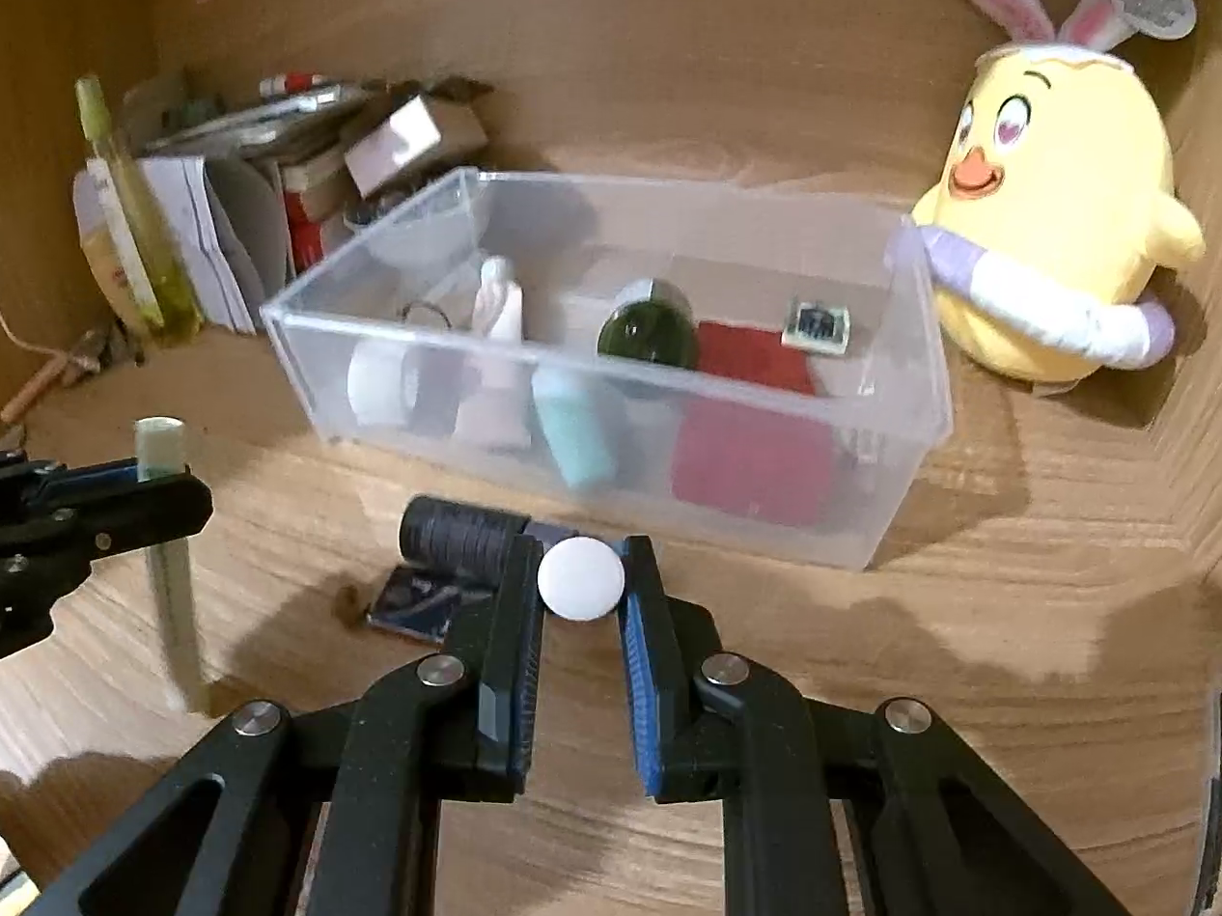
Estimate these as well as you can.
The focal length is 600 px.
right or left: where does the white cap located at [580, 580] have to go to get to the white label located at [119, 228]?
Left

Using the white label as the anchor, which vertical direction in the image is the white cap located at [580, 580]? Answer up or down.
Down

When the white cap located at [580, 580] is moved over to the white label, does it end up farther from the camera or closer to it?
Farther

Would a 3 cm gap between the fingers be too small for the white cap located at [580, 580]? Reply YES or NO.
NO

